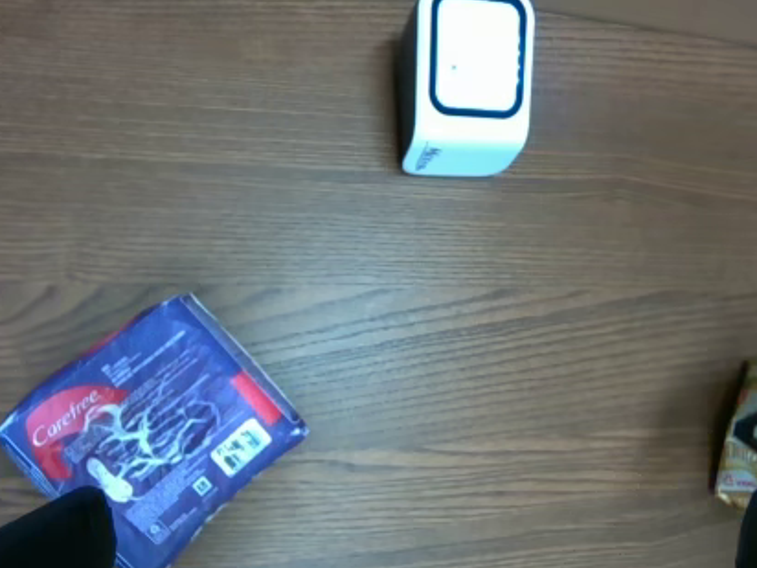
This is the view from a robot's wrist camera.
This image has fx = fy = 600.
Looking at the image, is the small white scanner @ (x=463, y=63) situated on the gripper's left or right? Right.
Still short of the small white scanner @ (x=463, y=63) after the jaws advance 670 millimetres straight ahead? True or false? False.
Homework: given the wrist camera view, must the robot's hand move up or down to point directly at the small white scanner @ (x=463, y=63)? Up.
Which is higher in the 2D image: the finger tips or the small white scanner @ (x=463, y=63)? The small white scanner @ (x=463, y=63).
